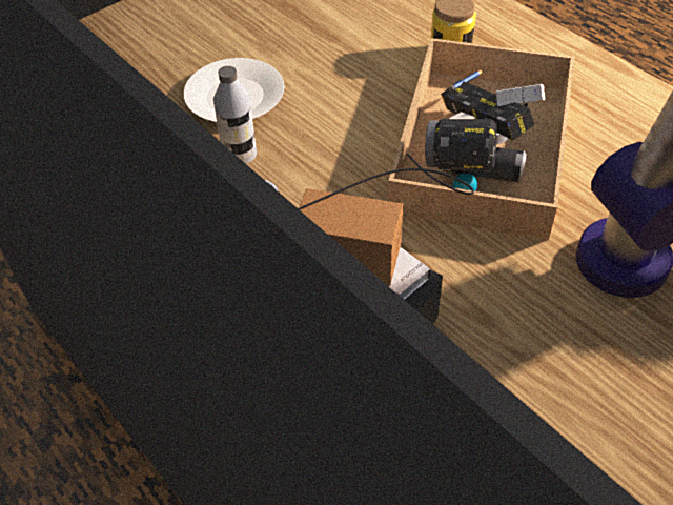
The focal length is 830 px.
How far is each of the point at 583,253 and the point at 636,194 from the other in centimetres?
15.6

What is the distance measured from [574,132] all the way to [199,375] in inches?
33.26

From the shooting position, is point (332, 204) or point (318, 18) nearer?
point (332, 204)

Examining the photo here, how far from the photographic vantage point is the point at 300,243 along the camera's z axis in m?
0.544

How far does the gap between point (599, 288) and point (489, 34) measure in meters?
0.654

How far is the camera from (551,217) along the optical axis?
4.207ft

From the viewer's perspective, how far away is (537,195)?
1.380 m

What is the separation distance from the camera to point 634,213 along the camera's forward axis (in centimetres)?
112.8

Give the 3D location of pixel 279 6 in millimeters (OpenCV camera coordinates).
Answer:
(-121, -518, 1753)

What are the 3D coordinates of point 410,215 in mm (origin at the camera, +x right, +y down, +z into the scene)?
(121, -61, 1357)

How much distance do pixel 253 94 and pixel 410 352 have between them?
3.749 feet

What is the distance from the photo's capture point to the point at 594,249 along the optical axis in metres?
1.261

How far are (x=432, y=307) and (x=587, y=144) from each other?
1.617 ft

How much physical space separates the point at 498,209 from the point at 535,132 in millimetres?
254

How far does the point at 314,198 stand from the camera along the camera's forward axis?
110.4cm

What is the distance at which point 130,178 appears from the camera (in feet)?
2.529

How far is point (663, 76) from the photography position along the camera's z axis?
2.715 meters

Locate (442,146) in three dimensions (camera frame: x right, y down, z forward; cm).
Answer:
(16.5, -16.5, 130.3)

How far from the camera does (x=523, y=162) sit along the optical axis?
1361mm
